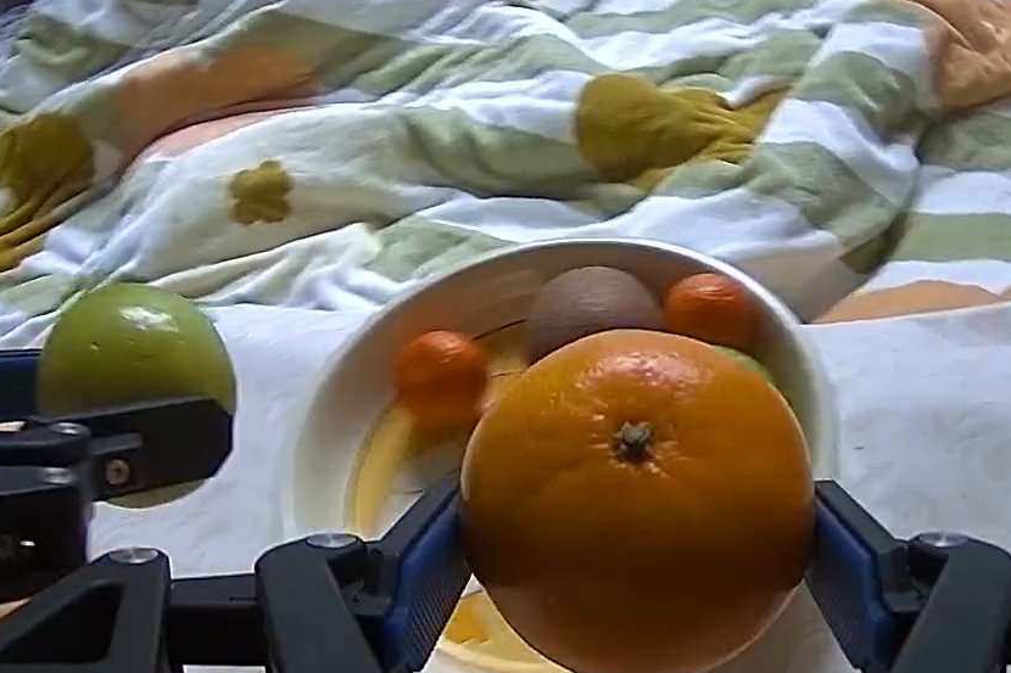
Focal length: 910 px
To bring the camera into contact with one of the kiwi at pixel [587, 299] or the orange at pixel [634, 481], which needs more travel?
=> the kiwi
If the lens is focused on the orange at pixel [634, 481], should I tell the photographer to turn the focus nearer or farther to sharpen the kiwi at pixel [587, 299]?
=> farther
